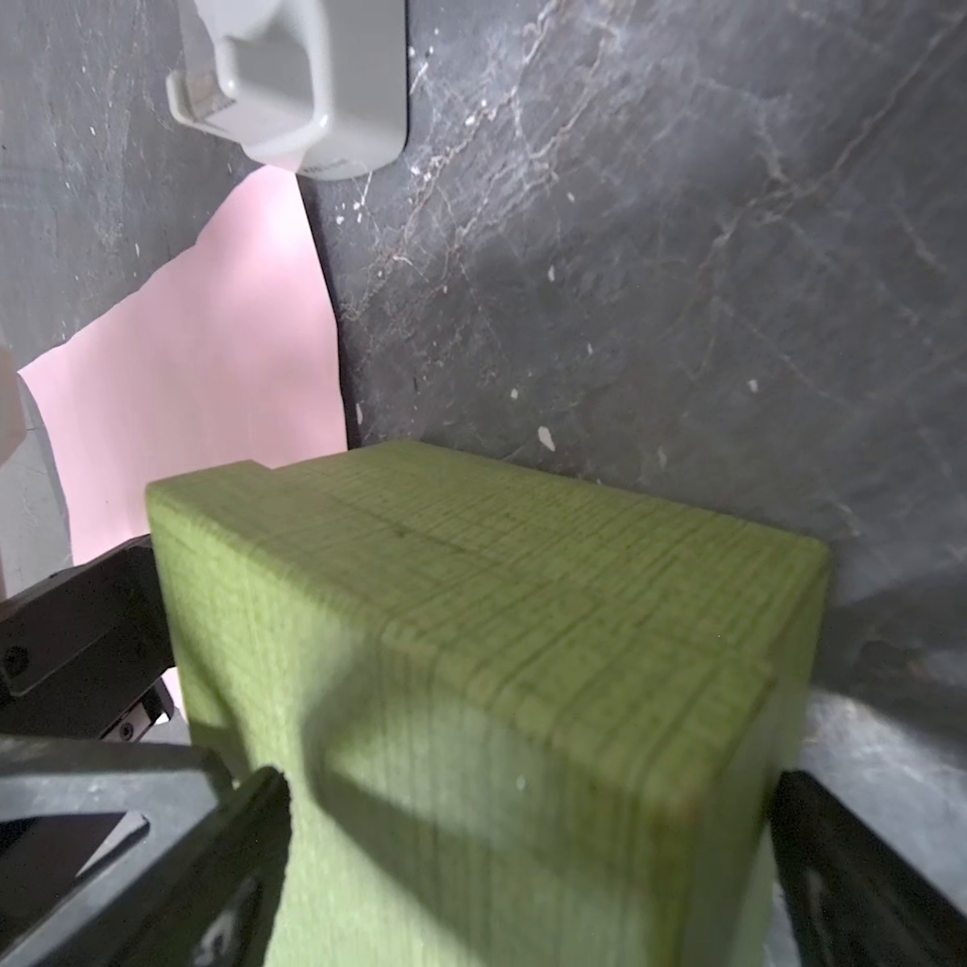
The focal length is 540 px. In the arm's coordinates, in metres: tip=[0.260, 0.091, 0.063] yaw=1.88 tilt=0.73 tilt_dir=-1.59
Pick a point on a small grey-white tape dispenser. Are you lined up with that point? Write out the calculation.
Small grey-white tape dispenser: at (304, 83)
Spot straight below the gripper: (529, 793)
Gap right in the picture ~ -0.086 m
Gap up in the picture ~ 0.127 m
Picture right, in the arm's axes = (cos(yaw), sin(yaw)) = (cos(1.88), sin(1.88)) = (-0.304, 0.953)
Picture up, in the arm's axes = (-sin(yaw), cos(yaw)) = (-0.953, -0.304)
Move = gap right * picture right + gap up * picture up = -0.086 * (-0.304, 0.953) + 0.127 * (-0.953, -0.304) = (-0.095, -0.121) m
Target = tip + move = (0.260, 0.091) + (-0.095, -0.121) = (0.165, -0.030) m
Distance to move = sqrt((-0.095)**2 + (-0.121)**2) = 0.154 m
Lined up (within 0.02 m)? 0.154 >= 0.02, so no
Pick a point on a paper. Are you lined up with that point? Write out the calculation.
Paper: at (213, 335)
Spot straight below the gripper: (529, 793)
Gap right in the picture ~ -0.232 m
Gap up in the picture ~ 0.072 m
Picture right, in the arm's axes = (cos(yaw), sin(yaw)) = (cos(1.88), sin(1.88)) = (-0.304, 0.953)
Picture up, in the arm's axes = (-sin(yaw), cos(yaw)) = (-0.953, -0.304)
Move = gap right * picture right + gap up * picture up = -0.232 * (-0.304, 0.953) + 0.072 * (-0.953, -0.304) = (0.002, -0.243) m
Target = tip + move = (0.260, 0.091) + (0.002, -0.243) = (0.262, -0.152) m
Distance to move = sqrt(0.002**2 + (-0.243)**2) = 0.243 m
Lined up (within 0.02 m)? 0.243 >= 0.02, so no
